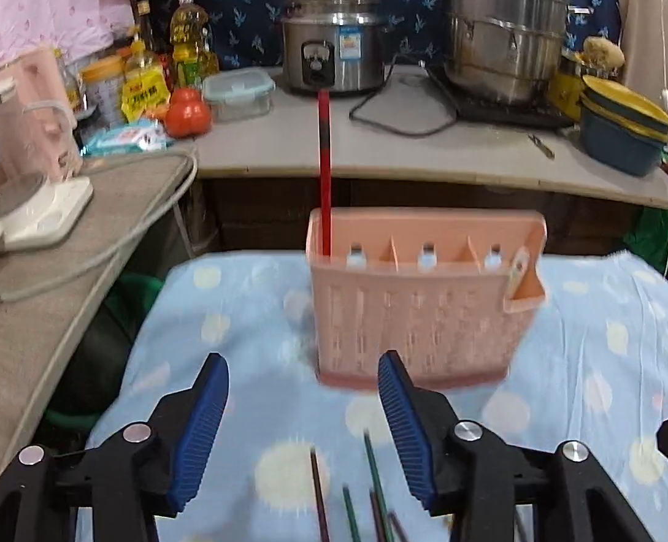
[request] Is it the case that pixel (398, 317) is closer to the camera than pixel (266, 61)? Reply YES or NO.
[reply] YES
[request] how far between pixel (350, 231) and pixel (210, 335)
[reply] Best guess: 180 millimeters.
[request] Next: pixel (350, 231) or pixel (561, 339), which is closer to the camera?
[reply] Closer: pixel (350, 231)
[request] How far from the camera would you say pixel (210, 335) is?
[reply] Roughly 359 millimeters from the viewpoint.
[request] Pixel (442, 307) and pixel (398, 317): distance?
[reply] I get 32 millimeters.
[request] I need to know: is pixel (442, 307) over 170 millimeters from the camera? Reply YES or NO.
[reply] YES
[request] Pixel (447, 6) — depth?
[reply] 611 millimeters, roughly.
[request] Distance between pixel (561, 339) and pixel (447, 6) please
[reply] About 666 millimeters, straight-line.
